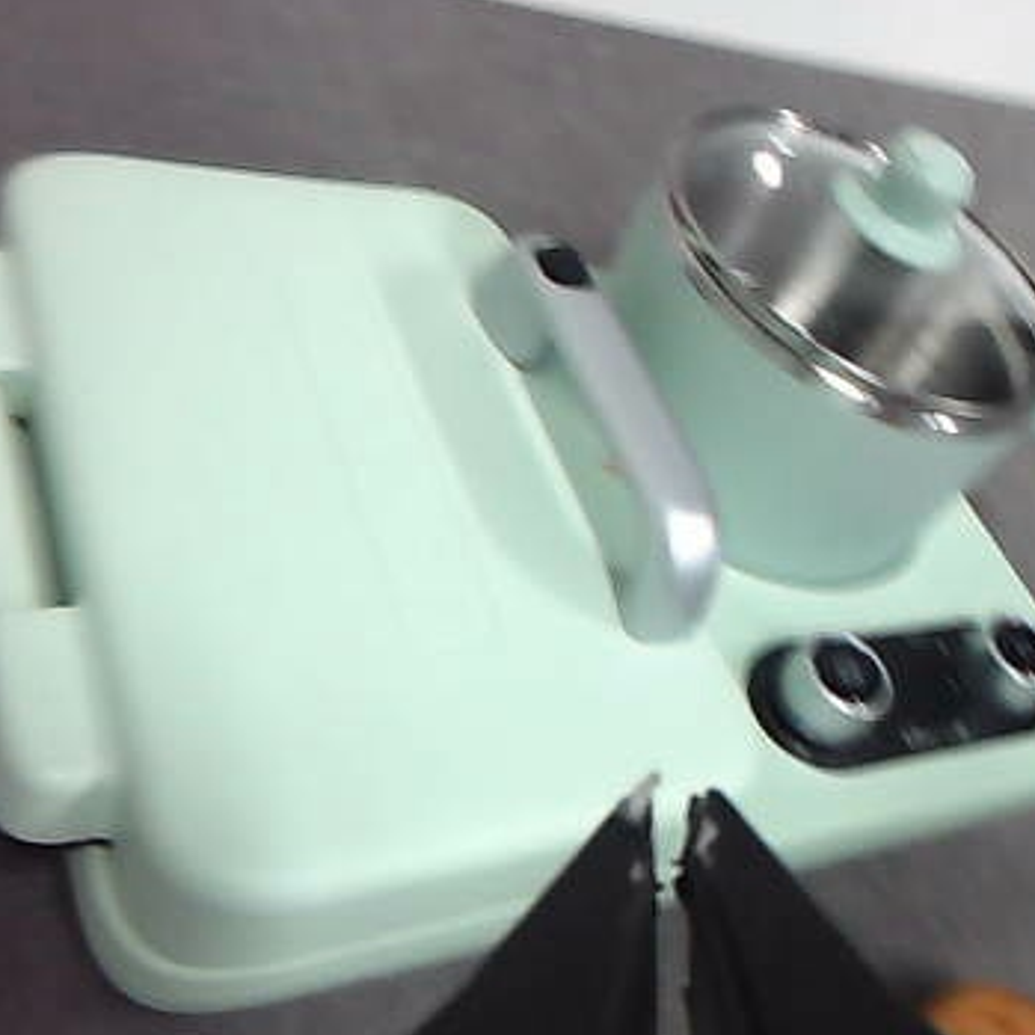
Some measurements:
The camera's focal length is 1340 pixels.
Answer false or true: the knob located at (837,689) would be the shorter one if set beside the lid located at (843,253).
=> true
A scanner reads this picture one horizontal line at a time, beginning with the top line. Which of the knob or the lid does it reach first?
=> the lid
Which item needs only a narrow doorway for the arm to carry it through, the knob or the lid?
=> the knob
